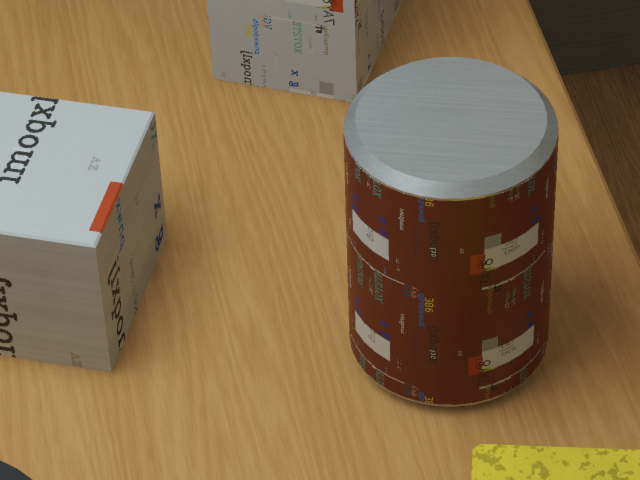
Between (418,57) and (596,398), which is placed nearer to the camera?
(596,398)

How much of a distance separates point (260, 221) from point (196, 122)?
0.07 metres

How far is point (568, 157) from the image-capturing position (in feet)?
3.25

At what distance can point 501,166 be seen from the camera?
82.4 cm

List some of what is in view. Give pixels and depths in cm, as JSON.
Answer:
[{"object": "can", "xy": [450, 229], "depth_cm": 82.8}]

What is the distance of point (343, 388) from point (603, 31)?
159.5 centimetres

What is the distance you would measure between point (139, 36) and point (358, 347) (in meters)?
0.22

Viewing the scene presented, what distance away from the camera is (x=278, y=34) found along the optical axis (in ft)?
3.30

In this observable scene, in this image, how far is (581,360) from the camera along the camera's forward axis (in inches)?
35.79

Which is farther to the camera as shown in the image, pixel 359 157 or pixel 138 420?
pixel 138 420

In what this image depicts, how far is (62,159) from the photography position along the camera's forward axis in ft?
2.95

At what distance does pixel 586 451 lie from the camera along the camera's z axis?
0.84 m

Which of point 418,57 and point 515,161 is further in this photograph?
point 418,57

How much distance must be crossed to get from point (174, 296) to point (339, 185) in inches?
3.48

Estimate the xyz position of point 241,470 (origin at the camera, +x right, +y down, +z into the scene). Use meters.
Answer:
(-0.028, 0.082, 0.875)

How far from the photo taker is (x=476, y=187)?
81.9 centimetres

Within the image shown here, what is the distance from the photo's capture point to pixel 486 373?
88.0 cm

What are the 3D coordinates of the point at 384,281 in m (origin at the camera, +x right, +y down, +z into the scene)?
(0.023, 0.015, 0.857)
